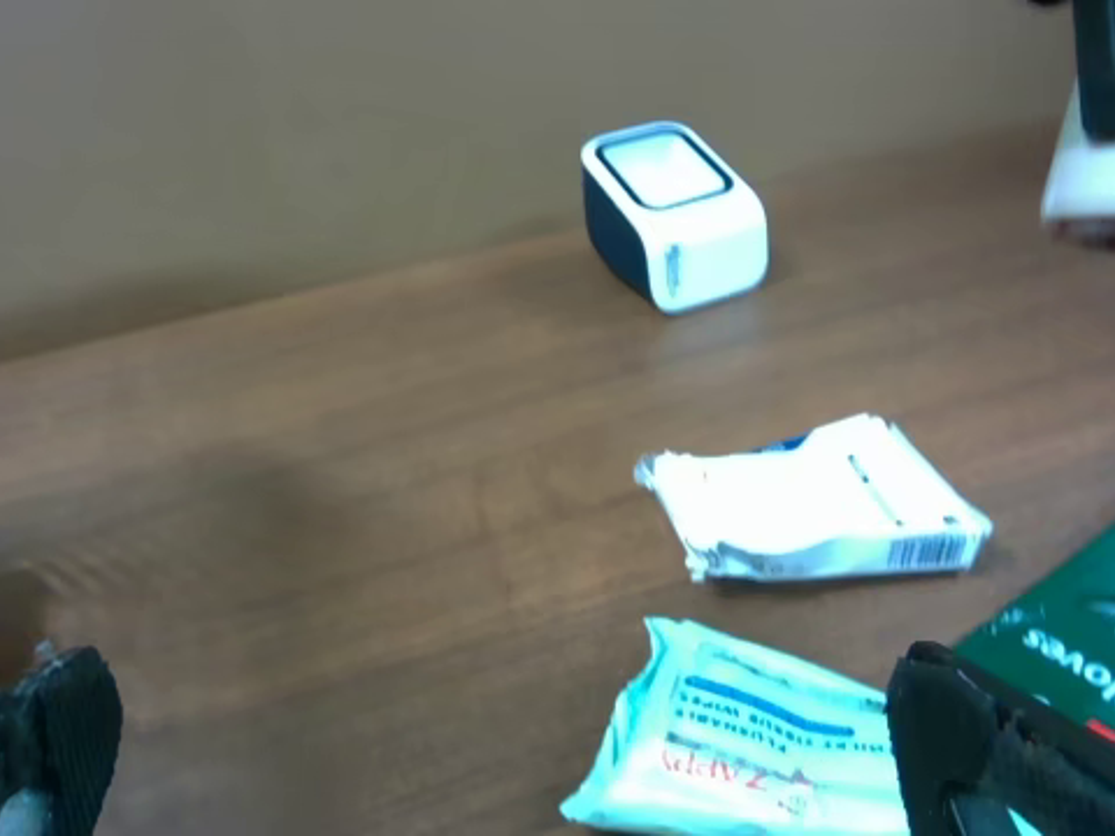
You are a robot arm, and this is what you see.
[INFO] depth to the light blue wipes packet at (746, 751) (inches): 8.4
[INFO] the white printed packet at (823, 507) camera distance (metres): 0.310
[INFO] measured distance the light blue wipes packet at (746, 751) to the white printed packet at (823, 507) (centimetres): 12.9
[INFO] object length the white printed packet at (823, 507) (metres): 0.119
